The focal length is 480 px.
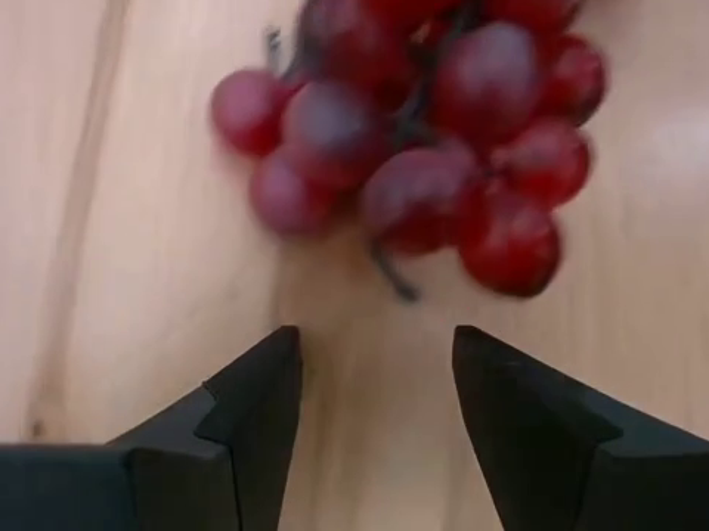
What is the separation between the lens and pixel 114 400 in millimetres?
99

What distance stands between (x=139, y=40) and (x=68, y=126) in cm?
2.6

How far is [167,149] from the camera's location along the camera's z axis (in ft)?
0.354

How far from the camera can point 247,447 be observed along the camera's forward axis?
0.215ft

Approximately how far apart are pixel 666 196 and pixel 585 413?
3.81 inches

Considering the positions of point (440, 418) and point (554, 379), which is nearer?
point (554, 379)

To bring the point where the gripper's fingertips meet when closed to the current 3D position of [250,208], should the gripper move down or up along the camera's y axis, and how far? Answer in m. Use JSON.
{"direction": "up", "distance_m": 0.033}

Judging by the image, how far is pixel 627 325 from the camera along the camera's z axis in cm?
12.9

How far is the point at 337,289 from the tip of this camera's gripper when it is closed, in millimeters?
17

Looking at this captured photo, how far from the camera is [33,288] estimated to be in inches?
3.83

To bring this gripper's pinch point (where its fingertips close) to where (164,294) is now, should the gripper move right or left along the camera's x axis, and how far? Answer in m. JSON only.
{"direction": "left", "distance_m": 0.047}

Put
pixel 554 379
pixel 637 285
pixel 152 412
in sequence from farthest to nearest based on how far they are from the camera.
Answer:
pixel 637 285 → pixel 152 412 → pixel 554 379

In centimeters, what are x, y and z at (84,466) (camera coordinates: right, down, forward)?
(-2.0, 1.5, 3.4)

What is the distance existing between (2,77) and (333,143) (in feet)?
0.247

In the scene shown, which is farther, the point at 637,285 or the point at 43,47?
the point at 637,285

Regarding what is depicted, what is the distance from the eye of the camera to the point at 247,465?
0.216 ft

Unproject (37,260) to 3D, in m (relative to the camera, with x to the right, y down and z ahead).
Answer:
(-0.067, -0.001, 0.098)

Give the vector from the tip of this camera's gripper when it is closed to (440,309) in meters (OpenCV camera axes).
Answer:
(0.016, -0.010, 0.008)

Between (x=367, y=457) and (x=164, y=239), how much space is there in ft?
0.222

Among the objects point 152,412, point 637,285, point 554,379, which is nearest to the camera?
point 554,379

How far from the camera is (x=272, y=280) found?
110 mm

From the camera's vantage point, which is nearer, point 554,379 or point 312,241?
point 554,379

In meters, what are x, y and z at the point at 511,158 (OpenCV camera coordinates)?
(0.032, -0.022, 0.100)

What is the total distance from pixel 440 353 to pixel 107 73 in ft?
0.335

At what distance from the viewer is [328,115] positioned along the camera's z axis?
95mm

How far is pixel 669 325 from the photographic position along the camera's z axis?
0.132 m

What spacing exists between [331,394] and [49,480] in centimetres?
7.8
